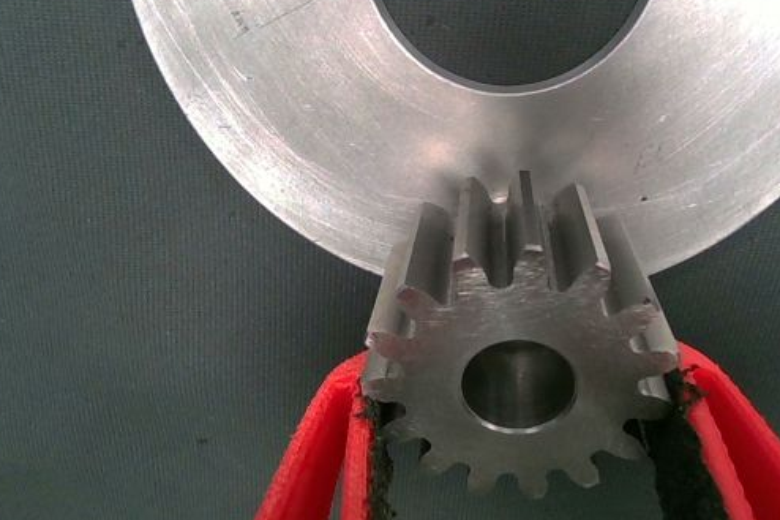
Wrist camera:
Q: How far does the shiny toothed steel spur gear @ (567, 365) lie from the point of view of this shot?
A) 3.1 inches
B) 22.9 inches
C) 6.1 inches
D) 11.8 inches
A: A) 3.1 inches
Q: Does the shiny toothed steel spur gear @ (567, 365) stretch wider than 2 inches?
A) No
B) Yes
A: A) No
